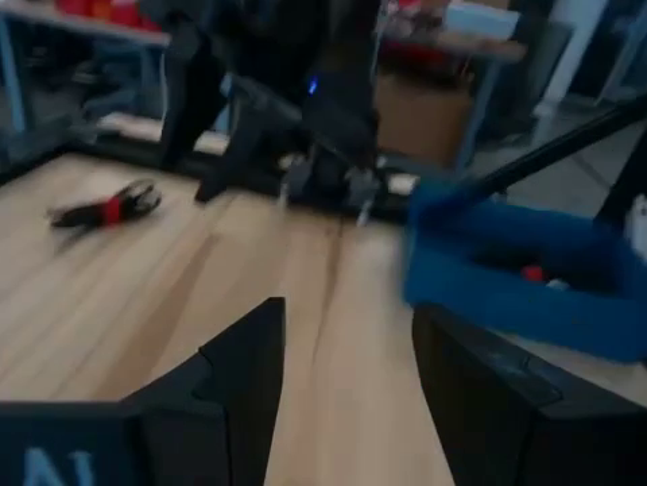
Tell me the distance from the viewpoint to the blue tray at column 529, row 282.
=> 39.3 centimeters
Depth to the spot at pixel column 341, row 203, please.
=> 57.0 centimeters
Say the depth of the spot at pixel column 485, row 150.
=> 257.6 centimeters
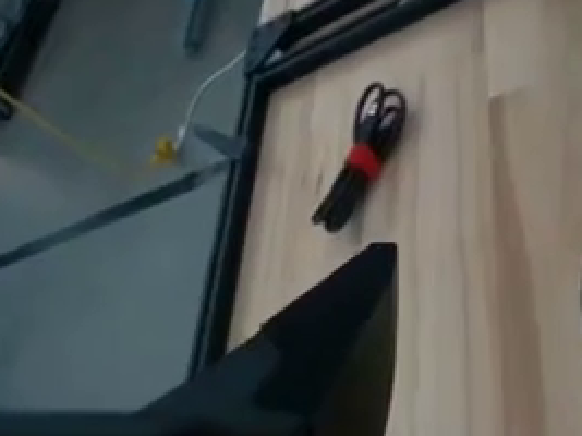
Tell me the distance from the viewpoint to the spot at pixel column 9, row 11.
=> 425.5 centimeters
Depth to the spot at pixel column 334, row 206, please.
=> 53.7 centimeters
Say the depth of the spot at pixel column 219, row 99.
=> 260.7 centimeters
